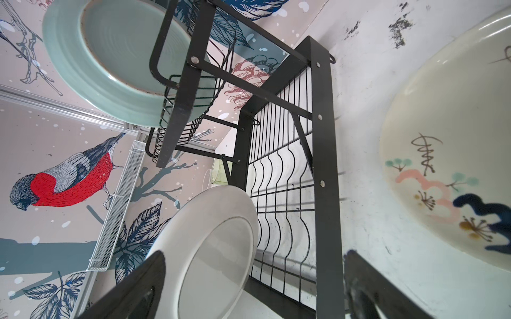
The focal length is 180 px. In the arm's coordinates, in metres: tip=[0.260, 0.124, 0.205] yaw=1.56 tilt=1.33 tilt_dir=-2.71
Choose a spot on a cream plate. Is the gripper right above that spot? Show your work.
Cream plate: pixel (446, 141)
Where the gripper would land: (423, 269)
Gap right in the image ≈ 0.070 m
Gap up in the image ≈ 0.097 m
Image right, in the arm's axes = (cos(yaw), sin(yaw)) = (cos(1.56), sin(1.56)) = (0.011, 1.000)
Image up, in the arm's axes = (-sin(yaw), cos(yaw)) = (-1.000, 0.011)
Move = gap right × image right + gap up × image up = 0.070 × (0.011, 1.000) + 0.097 × (-1.000, 0.011) = (-0.096, 0.071) m
Target = tip + move = (0.260, 0.124) + (-0.096, 0.071) = (0.164, 0.195) m
Length of the move = √((-0.096)² + 0.071²) = 0.119 m
Lined up (within 0.02 m)? 0.119 ≥ 0.02, so no
